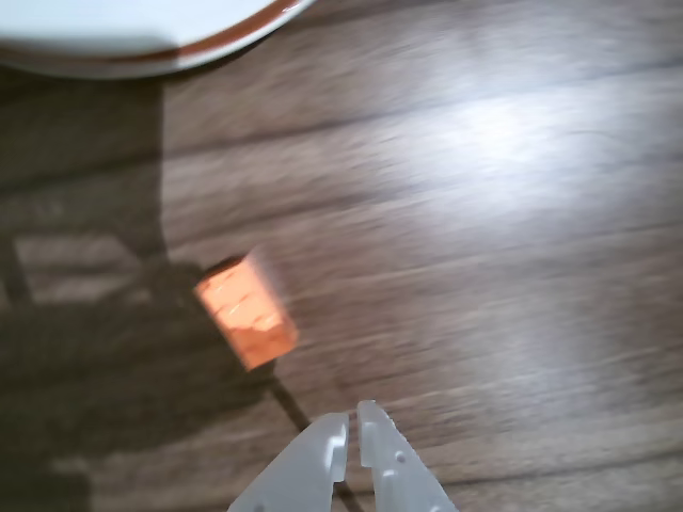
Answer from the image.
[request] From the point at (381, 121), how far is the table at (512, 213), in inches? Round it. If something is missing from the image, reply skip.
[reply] 2 inches
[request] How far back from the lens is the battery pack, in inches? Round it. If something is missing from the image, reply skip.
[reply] skip
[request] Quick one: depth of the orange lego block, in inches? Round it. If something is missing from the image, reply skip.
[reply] 5 inches
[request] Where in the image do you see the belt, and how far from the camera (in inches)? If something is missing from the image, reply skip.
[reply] skip
